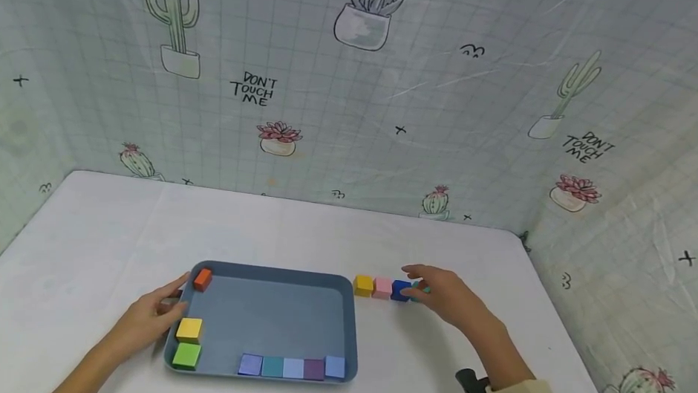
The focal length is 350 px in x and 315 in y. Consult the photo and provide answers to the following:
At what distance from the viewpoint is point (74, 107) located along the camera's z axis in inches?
22.35

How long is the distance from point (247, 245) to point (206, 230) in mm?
84

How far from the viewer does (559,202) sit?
776 mm

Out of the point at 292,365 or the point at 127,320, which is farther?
the point at 292,365

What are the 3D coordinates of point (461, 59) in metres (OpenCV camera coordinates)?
(0.174, -0.238, 0.570)

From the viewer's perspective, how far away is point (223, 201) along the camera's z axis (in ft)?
2.343

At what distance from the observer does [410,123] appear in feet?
2.104

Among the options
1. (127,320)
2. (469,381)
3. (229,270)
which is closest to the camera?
(127,320)

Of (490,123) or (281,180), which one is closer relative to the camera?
(490,123)

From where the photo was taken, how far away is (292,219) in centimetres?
72.9

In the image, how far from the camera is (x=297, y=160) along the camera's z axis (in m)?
0.684

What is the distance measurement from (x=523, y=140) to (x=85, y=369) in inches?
29.60

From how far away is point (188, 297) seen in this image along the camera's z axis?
529 millimetres

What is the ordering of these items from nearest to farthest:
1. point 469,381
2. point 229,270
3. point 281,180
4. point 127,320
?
1. point 127,320
2. point 469,381
3. point 229,270
4. point 281,180

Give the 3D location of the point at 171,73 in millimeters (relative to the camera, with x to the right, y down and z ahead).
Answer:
(-283, -216, 532)

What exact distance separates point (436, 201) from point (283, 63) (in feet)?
1.506

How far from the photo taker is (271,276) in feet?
1.981

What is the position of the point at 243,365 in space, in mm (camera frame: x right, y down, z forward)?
(-150, 267, 482)

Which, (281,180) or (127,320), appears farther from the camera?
(281,180)

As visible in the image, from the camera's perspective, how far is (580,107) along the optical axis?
65.7 cm

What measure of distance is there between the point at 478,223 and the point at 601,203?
230 mm

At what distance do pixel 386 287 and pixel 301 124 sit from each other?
1.176 feet

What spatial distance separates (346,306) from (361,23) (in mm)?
491
